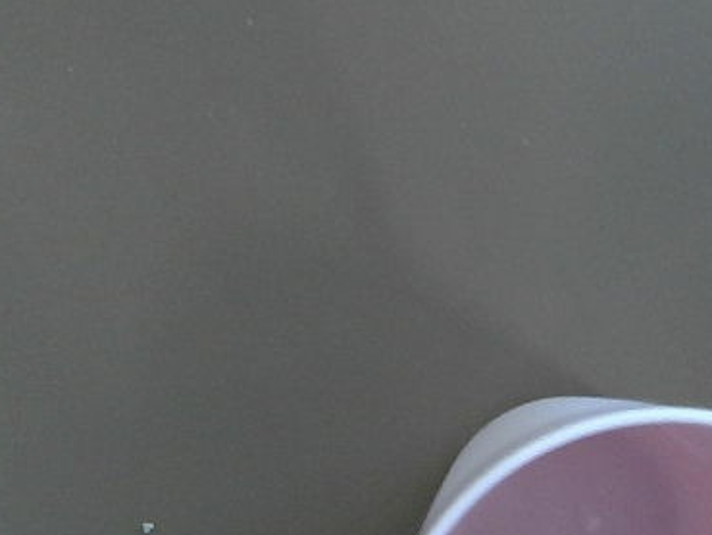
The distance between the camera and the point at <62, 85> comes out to 8.2 in.
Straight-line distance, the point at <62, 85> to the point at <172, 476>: 3.6 in.
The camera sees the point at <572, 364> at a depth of 7.9 in.
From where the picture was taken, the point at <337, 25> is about 8.0 in away.
